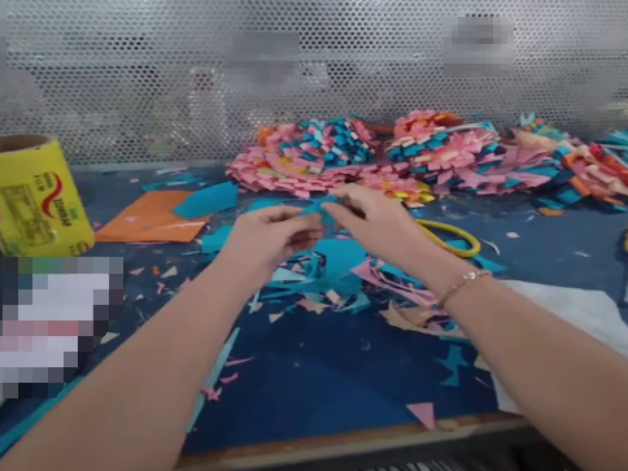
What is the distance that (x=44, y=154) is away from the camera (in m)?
0.39

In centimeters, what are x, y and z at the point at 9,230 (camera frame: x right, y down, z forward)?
(-30.2, -0.9, 42.8)

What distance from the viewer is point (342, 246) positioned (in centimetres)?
48.6

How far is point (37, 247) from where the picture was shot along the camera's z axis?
1.466ft

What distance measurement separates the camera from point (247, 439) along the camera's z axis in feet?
0.97

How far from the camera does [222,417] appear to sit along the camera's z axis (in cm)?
30.6

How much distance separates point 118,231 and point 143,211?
0.06m

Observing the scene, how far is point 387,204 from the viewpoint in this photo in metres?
0.37

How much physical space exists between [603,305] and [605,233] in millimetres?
179

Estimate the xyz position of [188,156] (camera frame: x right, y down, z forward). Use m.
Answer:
(-0.238, -0.199, 0.775)

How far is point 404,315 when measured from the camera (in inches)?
15.17

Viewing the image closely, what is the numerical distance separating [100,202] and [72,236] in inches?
7.20

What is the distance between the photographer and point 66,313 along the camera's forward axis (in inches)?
15.55

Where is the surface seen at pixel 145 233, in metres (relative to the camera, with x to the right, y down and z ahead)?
(-0.207, -0.007, 0.531)

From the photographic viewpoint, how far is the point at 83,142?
2.575 feet
